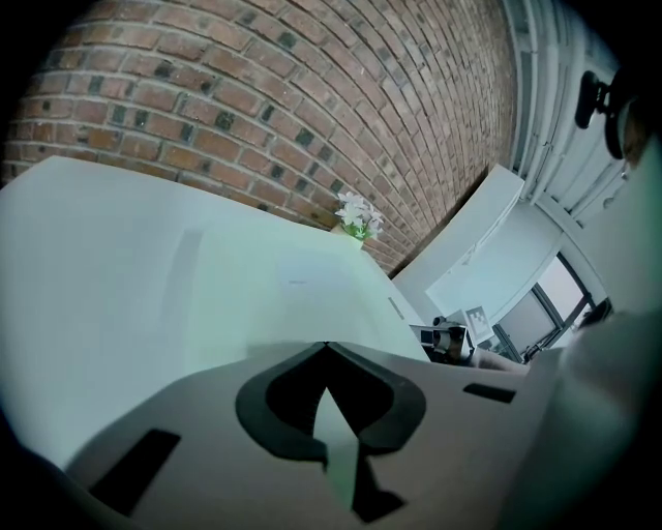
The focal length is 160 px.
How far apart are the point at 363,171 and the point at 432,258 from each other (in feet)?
2.912

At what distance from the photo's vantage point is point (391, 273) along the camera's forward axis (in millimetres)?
1288

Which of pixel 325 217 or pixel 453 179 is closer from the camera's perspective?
pixel 325 217

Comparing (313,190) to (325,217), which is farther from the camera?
(325,217)

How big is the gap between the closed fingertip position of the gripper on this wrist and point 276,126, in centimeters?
44.5

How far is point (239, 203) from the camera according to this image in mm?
366

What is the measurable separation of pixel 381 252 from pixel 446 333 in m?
0.799

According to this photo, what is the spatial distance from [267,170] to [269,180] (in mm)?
30

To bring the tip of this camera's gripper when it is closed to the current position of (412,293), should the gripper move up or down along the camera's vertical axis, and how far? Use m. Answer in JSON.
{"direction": "down", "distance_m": 0.168}

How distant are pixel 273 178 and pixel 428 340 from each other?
0.498 metres

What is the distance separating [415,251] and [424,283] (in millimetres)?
278

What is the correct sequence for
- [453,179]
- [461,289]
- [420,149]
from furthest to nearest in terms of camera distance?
[461,289]
[453,179]
[420,149]

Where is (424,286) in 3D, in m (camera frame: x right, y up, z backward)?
(0.707, -0.161, -1.041)

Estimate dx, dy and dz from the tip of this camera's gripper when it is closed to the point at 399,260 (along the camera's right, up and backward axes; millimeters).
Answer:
(566, 87, -1087)

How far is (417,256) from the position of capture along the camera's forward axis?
1144 millimetres

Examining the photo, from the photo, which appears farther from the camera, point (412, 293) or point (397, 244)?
point (412, 293)

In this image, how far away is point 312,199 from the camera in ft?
1.606

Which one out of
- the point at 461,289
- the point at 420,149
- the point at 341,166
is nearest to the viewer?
the point at 341,166

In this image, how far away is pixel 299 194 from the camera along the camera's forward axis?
1.492ft

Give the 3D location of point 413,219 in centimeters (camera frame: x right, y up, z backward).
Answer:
(50.7, 26.9, -85.2)

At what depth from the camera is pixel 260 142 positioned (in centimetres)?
30.3

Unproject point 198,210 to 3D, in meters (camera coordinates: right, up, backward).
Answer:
(-0.262, 0.108, -0.249)

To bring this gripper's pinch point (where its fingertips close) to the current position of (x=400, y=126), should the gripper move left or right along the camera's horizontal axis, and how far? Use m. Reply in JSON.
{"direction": "right", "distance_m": 0.238}

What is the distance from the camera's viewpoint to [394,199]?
65.9 cm

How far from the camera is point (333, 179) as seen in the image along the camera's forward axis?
46.8 cm

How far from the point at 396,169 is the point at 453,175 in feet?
1.738

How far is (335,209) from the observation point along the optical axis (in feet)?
1.846
